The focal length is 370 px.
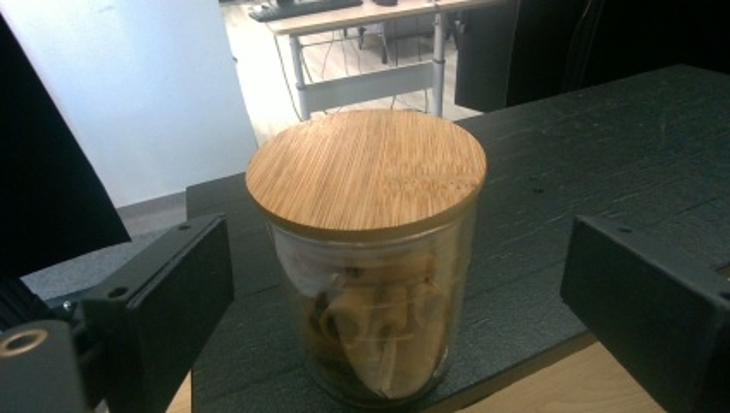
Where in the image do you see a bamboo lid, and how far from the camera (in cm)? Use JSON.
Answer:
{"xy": [365, 178], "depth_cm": 9.6}

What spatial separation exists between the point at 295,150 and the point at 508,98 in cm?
157.1

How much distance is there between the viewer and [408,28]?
2.975 meters

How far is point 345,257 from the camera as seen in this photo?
3.53 inches

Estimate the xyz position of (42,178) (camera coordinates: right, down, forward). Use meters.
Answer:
(-0.867, -0.075, 0.998)

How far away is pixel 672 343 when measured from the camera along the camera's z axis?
66 millimetres

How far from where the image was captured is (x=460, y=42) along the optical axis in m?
1.883

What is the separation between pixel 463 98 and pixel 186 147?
1.415m

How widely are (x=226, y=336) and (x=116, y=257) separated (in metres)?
1.583

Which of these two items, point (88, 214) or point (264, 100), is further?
point (264, 100)

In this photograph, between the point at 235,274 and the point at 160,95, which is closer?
the point at 235,274

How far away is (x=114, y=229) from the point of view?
116.6cm

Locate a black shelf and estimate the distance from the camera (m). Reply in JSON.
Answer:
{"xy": [605, 145], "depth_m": 0.270}

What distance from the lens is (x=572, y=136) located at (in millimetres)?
283

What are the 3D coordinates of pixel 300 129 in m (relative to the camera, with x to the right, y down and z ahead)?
(-0.021, -0.025, 0.123)

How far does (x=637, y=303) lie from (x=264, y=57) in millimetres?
3097

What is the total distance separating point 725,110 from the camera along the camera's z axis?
0.984 ft

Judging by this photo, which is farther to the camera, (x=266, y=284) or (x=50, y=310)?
(x=50, y=310)

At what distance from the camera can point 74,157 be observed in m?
1.008
